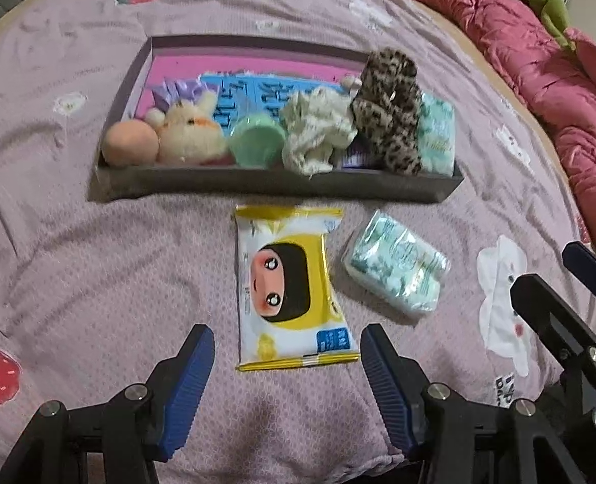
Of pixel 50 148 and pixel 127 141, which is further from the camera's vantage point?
pixel 50 148

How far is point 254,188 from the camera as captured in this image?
21.6 cm

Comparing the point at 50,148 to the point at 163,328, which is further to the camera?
the point at 50,148

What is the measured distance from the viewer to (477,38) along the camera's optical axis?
0.674 meters

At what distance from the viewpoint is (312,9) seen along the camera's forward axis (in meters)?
0.432

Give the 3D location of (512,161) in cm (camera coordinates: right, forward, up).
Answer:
(32.0, 37.4, 12.2)

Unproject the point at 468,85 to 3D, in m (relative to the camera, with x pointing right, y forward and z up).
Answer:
(0.319, 0.465, 0.293)

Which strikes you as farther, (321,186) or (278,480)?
(321,186)

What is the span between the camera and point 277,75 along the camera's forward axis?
31.8 centimetres

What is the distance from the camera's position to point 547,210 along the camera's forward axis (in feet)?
1.135

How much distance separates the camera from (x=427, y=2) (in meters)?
0.744

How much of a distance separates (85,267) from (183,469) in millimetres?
141

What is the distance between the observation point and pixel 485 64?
62.1 cm

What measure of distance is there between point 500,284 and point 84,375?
0.342 metres

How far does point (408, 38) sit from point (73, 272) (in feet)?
2.043

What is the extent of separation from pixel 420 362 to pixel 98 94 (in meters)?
0.376

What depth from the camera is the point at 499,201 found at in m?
0.320

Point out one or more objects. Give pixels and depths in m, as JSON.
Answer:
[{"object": "yellow wet-wipe pack", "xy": [290, 287], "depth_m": 0.193}, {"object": "tray", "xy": [272, 187], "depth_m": 0.219}]
